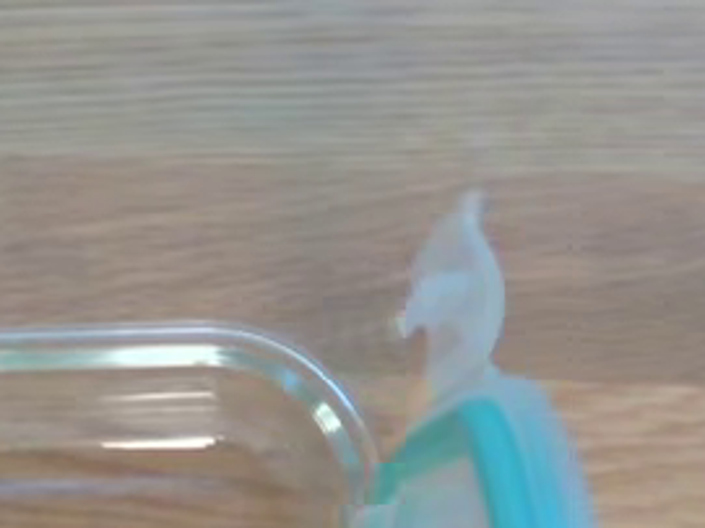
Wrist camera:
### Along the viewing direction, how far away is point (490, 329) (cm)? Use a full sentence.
Point (490, 329) is at a depth of 37.4 cm.

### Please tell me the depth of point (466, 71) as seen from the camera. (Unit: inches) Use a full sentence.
The camera is separated from point (466, 71) by 15.3 in.

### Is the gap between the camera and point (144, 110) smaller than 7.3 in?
No.

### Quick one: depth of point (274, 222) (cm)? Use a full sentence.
In camera coordinates, point (274, 222) has a depth of 37.7 cm.

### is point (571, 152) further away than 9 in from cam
Yes.

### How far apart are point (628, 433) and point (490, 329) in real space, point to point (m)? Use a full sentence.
Between point (628, 433) and point (490, 329), the distance is 0.040 m.

